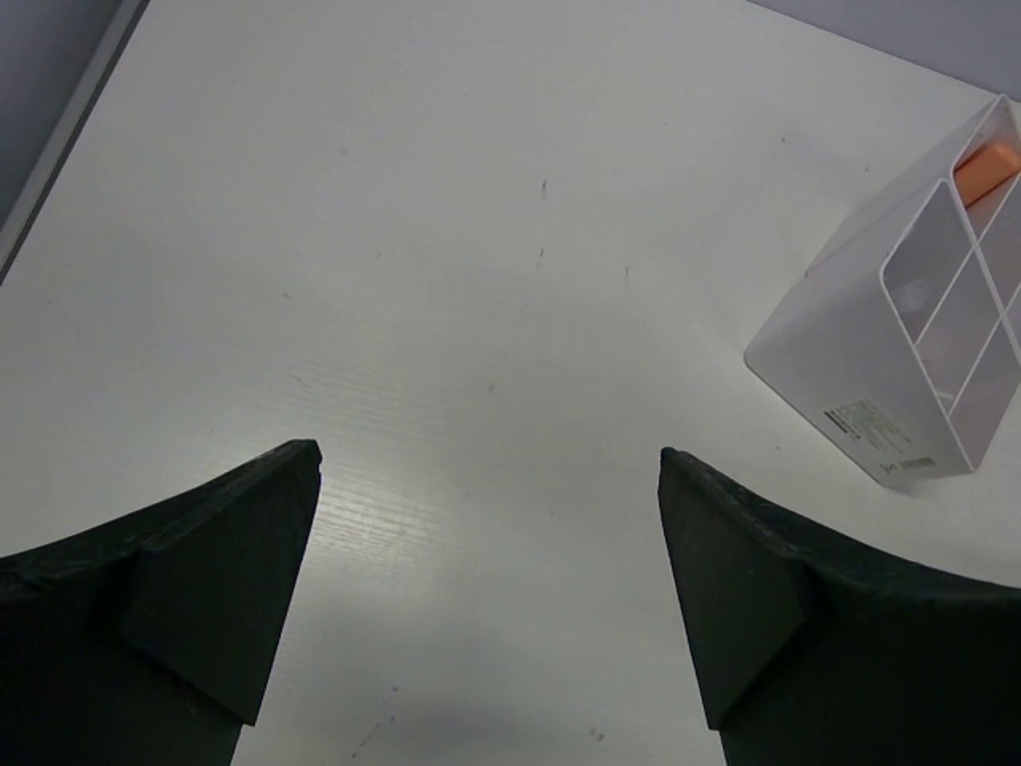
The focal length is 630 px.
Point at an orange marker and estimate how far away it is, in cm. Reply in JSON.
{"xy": [994, 163], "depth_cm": 40.8}
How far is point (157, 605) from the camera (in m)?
0.084
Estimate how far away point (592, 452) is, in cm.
40.2
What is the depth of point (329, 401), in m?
0.374
